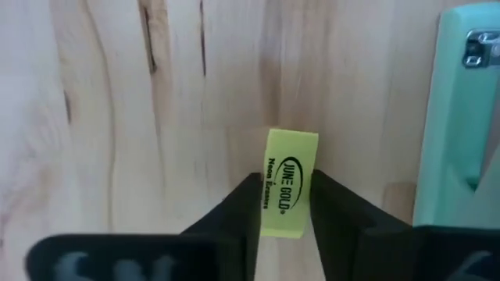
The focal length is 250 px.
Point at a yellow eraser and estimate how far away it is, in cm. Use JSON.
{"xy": [285, 182], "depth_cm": 10.1}
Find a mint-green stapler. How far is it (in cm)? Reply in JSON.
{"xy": [461, 117], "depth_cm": 9.5}
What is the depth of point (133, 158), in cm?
10.7
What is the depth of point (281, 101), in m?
0.101
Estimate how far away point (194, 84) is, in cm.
9.9
